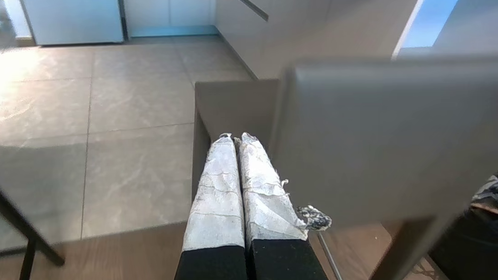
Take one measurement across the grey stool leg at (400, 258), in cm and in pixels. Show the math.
Physical span ≈ 5.7 cm
Edge pixels: (388, 248), (411, 267)
Span in the image = √((411 − 388)² + (267 − 248)²) = 30 px
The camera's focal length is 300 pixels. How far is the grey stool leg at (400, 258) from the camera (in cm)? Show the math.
Distance from the camera = focal length × physical span ÷ span in the image = 300 × 5.7 ÷ 30 = 57.0 cm
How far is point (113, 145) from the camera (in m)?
1.368
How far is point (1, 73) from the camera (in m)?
1.801
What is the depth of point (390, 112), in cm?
28.9
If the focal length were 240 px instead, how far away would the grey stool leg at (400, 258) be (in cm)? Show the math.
Distance from the camera = focal length × physical span ÷ span in the image = 240 × 5.7 ÷ 30 = 45.6 cm
